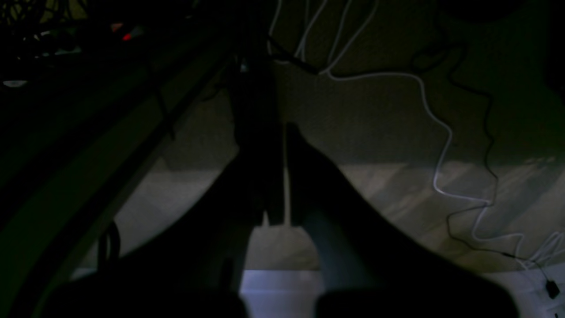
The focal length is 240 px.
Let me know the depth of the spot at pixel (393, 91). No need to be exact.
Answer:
Approx. 0.60 meters
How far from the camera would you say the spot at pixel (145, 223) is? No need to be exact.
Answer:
Approx. 0.97 meters
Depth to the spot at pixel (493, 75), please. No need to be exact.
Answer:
Approx. 0.56 meters
